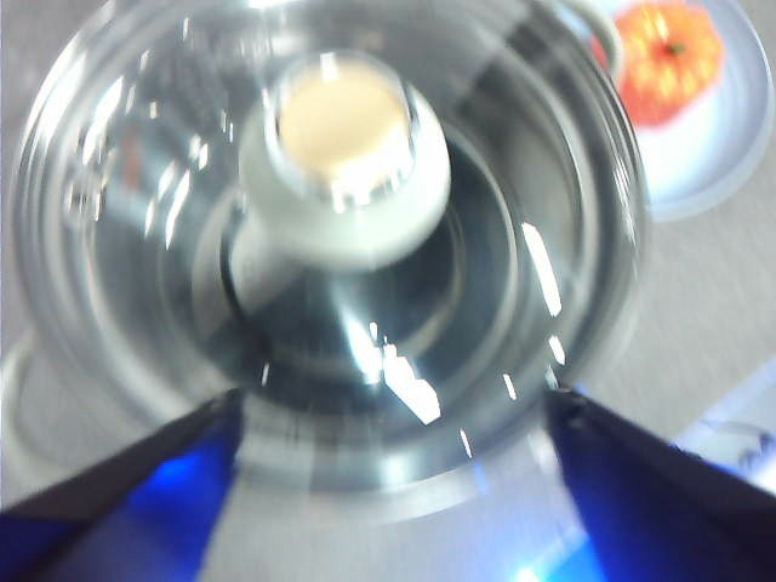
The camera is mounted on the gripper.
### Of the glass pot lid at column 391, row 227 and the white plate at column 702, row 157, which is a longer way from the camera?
Farther: the white plate

